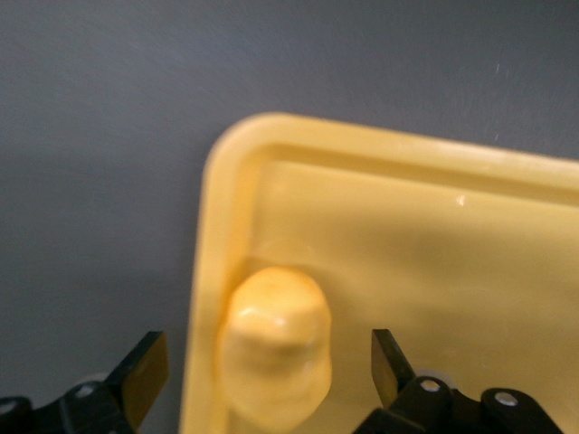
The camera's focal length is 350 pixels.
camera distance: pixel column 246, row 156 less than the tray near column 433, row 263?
yes
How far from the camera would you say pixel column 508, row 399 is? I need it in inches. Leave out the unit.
3.7
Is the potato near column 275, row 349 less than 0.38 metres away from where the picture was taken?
yes
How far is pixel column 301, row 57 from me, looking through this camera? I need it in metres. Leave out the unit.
0.196
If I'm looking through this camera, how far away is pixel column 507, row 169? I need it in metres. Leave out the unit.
0.183
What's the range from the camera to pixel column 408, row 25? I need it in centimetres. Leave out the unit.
19.3
